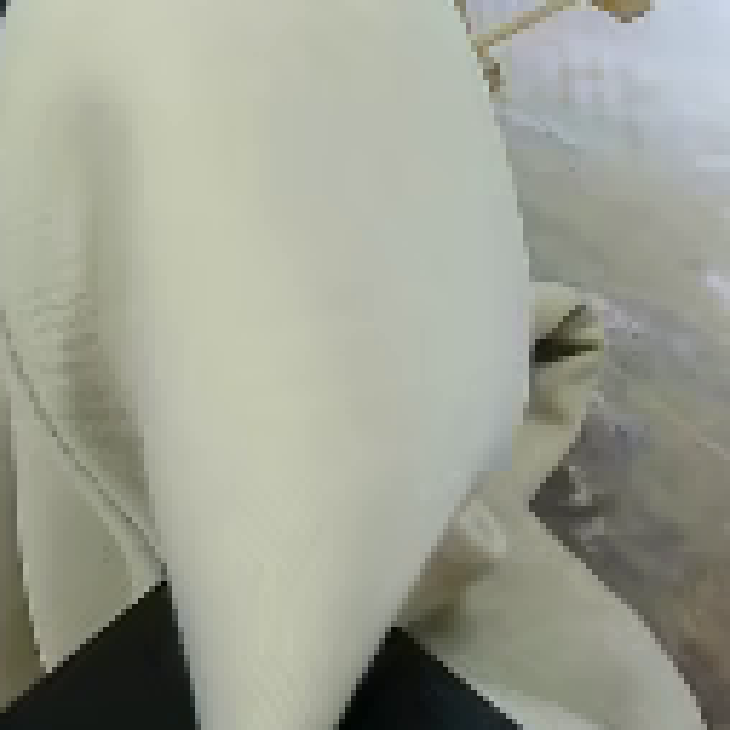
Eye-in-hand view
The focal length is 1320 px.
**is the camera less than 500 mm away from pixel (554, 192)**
Nope

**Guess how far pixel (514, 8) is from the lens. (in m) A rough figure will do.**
Approx. 0.89 m

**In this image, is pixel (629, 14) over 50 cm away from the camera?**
Yep

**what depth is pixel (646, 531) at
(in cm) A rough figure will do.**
Approx. 53 cm

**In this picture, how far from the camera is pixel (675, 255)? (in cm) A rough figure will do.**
Approx. 65 cm

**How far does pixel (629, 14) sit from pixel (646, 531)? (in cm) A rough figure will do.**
Approx. 42 cm

